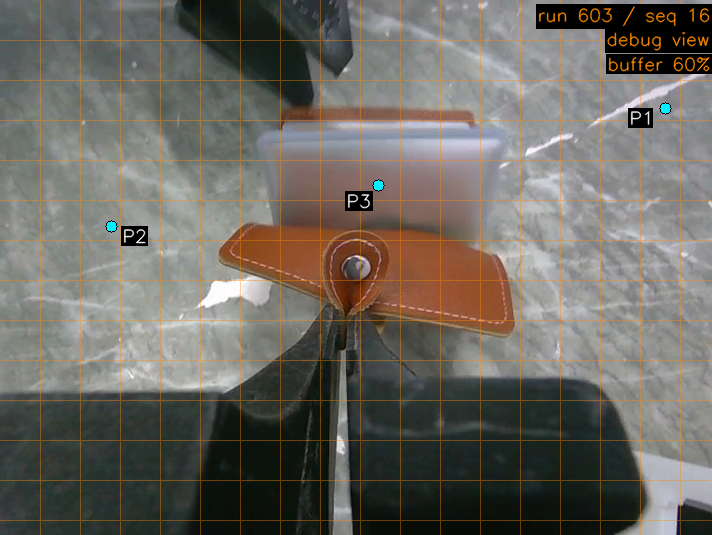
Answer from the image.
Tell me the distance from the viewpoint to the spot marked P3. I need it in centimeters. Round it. 17
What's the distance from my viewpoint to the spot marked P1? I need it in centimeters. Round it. 24
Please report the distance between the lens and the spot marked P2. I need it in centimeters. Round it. 22
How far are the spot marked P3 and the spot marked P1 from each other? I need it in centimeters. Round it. 19
